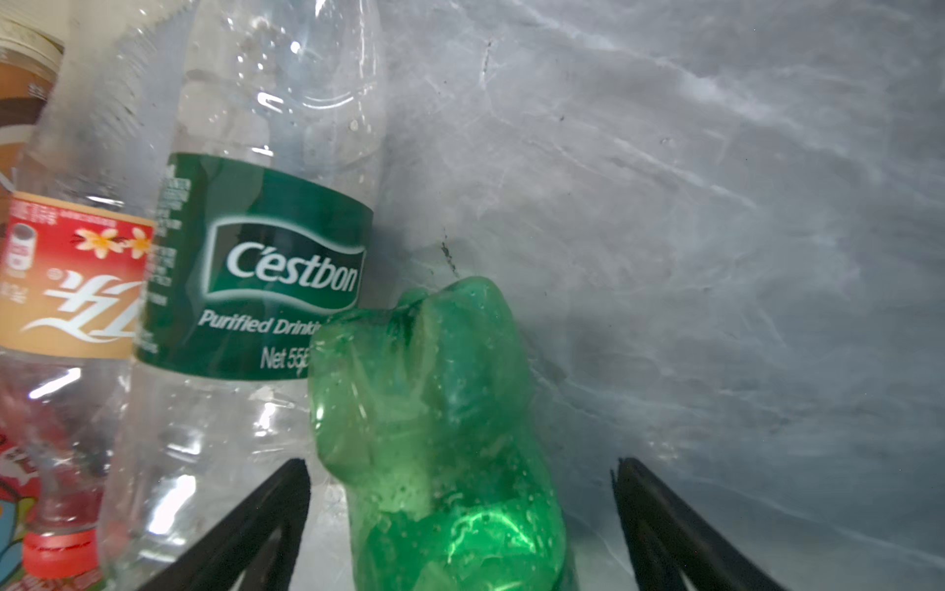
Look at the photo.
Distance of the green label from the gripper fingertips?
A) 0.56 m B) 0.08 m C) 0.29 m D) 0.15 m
B
